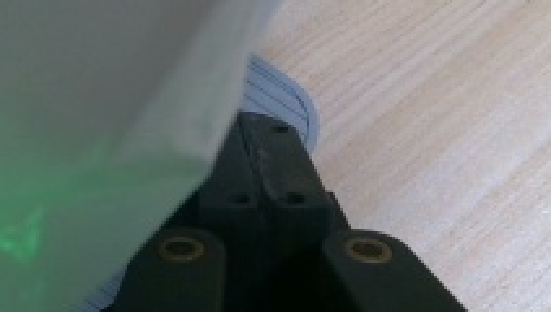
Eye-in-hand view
deeper of pixel (531, 24) and pixel (232, 180) - Pixel (531, 24).
depth at pixel (94, 269) - 9 centimetres.
direct distance pixel (3, 245)–pixel (307, 232) - 6 centimetres.
camera depth of pixel (261, 222) - 8 centimetres.
measured depth of pixel (307, 232) - 8 centimetres.
distance camera to pixel (3, 245) - 10 centimetres.
estimated depth of pixel (89, 300) - 9 centimetres.
